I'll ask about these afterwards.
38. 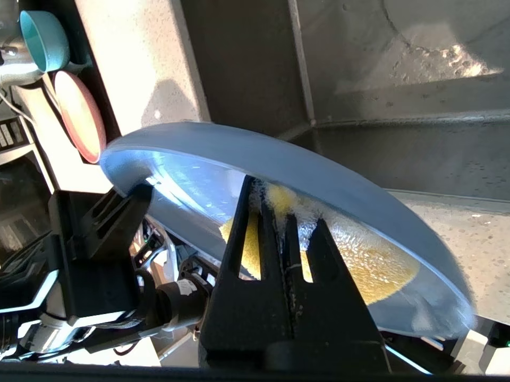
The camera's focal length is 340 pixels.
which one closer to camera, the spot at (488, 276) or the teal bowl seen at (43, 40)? the spot at (488, 276)
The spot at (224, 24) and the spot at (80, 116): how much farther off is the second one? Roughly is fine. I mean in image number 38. 26 cm
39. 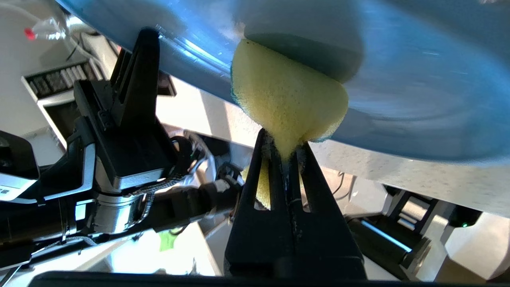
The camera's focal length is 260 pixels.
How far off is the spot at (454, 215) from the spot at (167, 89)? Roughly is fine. 117 cm
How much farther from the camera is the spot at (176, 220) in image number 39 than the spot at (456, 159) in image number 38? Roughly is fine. 19 cm
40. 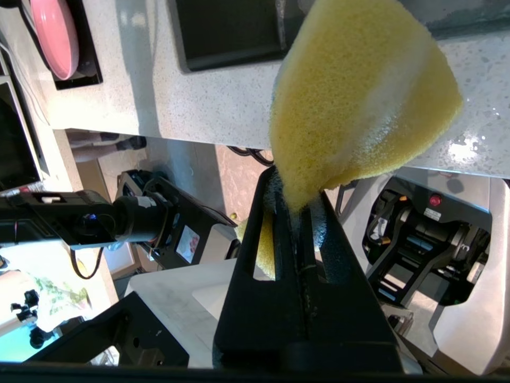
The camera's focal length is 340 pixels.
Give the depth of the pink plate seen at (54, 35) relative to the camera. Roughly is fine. 75 cm
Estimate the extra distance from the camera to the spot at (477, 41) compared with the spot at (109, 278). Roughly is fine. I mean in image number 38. 12 cm
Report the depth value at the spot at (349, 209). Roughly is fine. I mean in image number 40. 114 cm
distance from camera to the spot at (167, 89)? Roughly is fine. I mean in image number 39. 71 cm
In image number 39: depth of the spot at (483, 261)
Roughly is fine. 93 cm
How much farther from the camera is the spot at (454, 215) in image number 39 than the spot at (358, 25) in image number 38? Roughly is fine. 53 cm
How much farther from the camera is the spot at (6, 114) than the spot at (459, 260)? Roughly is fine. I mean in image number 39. 24 cm
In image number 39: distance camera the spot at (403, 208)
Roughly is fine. 93 cm
